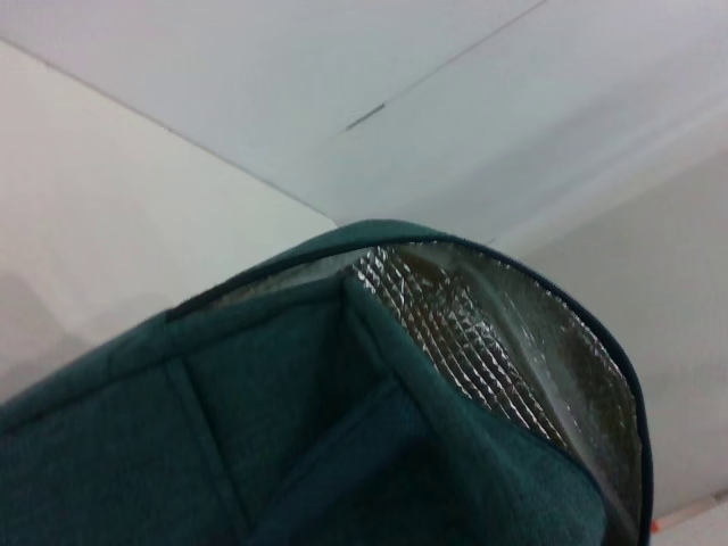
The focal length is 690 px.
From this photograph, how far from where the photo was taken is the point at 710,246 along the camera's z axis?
1.506 meters

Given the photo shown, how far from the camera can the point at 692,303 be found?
1522mm

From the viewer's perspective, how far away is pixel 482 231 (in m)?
1.275

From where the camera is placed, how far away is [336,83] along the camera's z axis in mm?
596

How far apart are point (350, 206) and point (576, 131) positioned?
1.168ft

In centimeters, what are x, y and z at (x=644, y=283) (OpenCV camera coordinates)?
(63.3, 1.7, 153.9)

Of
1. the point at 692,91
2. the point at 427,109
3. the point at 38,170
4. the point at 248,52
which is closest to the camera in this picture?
the point at 38,170

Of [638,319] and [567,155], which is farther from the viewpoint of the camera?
[638,319]

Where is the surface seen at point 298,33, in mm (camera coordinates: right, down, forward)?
(-43, -177, 509)

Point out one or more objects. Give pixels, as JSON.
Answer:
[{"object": "bag fabric", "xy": [228, 444]}]

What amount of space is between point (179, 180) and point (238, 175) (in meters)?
0.126

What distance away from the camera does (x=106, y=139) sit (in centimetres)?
45.8

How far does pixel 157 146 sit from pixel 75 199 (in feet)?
0.455

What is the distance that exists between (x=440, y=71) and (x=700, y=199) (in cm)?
107.4

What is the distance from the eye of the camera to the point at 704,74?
0.986 meters

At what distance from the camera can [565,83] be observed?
2.667 ft

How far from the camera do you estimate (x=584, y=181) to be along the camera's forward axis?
4.124 feet

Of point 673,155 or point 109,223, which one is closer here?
point 109,223
